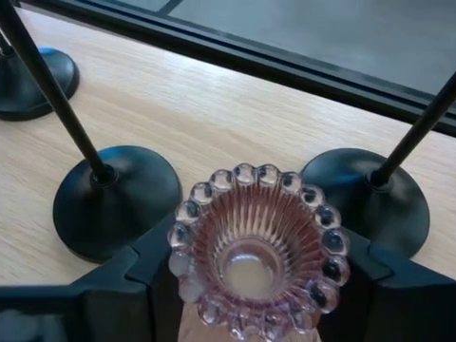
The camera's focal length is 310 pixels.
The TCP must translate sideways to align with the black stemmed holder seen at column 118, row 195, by 59 mm left.
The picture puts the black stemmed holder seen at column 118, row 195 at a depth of 152 mm.
